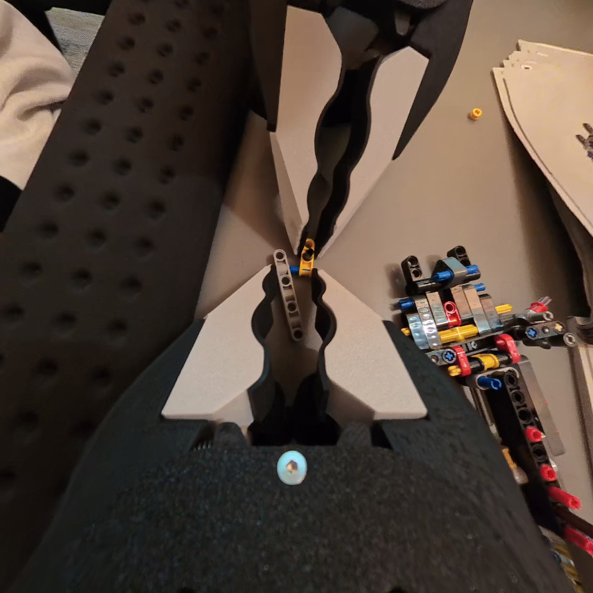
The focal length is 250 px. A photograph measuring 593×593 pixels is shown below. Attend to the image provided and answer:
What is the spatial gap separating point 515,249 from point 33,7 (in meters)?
0.468

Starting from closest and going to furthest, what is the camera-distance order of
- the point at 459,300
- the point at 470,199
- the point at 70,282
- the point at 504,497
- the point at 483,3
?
1. the point at 504,497
2. the point at 70,282
3. the point at 459,300
4. the point at 470,199
5. the point at 483,3

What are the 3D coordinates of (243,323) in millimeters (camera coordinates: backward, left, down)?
(-93, 20, 10)

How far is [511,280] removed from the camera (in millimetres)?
171

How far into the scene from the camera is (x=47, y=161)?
13.3 centimetres

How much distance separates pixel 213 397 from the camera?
6.7 centimetres

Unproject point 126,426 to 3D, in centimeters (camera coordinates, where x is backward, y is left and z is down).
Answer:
(-6.0, 4.1, 3.2)

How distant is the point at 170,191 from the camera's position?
0.136 meters

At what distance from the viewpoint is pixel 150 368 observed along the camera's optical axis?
7.5cm

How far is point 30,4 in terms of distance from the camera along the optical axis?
0.226m

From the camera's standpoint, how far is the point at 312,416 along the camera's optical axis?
0.451 feet

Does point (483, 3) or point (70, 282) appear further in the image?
point (483, 3)

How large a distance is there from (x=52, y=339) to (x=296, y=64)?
0.526 ft

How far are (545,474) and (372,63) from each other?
0.196m

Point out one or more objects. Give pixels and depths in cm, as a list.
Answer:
- instruction booklet (552, 128): 20.3 cm
- yellow connector (306, 258): 15.1 cm
- grey beam (288, 298): 14.9 cm

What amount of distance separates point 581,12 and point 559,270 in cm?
28.4

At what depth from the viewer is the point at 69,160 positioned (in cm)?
13.4

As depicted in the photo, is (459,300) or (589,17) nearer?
(459,300)
